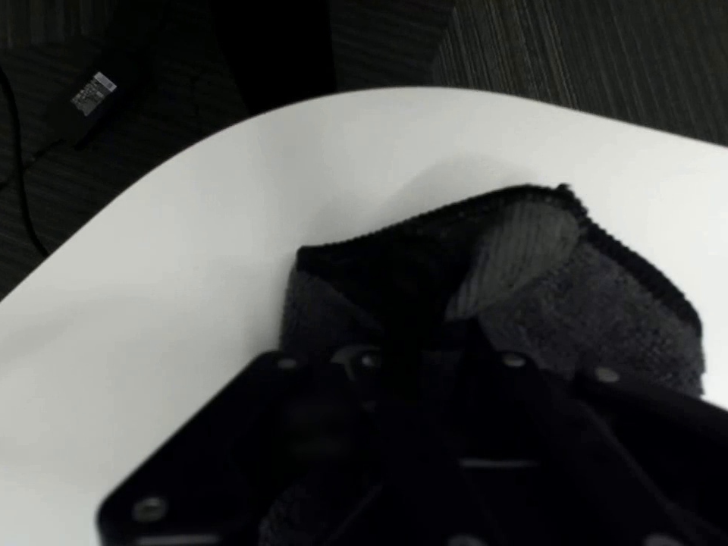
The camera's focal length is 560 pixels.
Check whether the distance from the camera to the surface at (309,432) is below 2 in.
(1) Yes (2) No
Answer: 2
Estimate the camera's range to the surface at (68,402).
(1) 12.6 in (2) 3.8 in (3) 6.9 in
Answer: 3
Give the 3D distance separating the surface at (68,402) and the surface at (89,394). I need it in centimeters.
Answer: 0.7 cm
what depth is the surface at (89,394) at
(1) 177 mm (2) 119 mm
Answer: 1
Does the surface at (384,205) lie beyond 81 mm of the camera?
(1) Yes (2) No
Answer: 1
